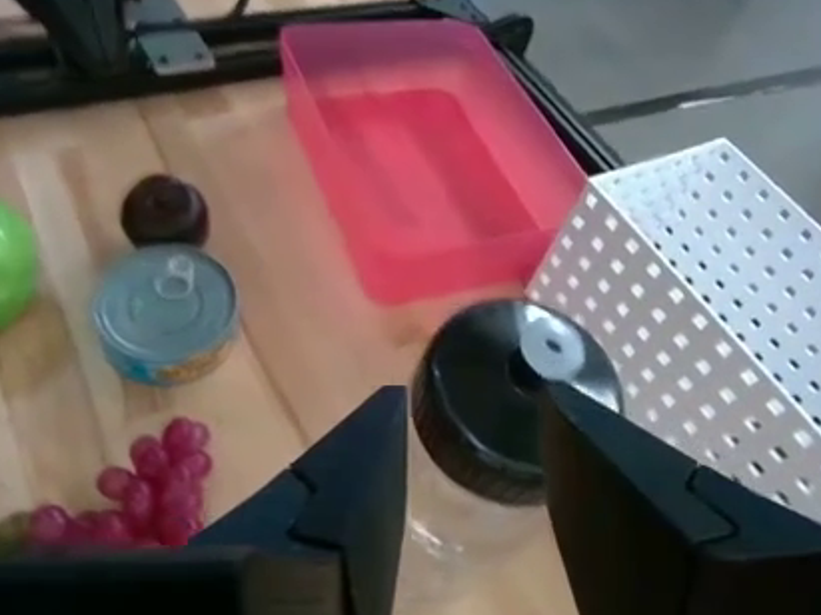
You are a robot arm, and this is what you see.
- Jaw opening for the dark round fruit at (162, 206) in metres?
- 0.052 m.
- How broad is the can in metres?
- 0.080 m.
- Now find how far the black lid at (510, 346) is from the dark round fruit at (162, 206). Measure in metres.
- 0.296 m.
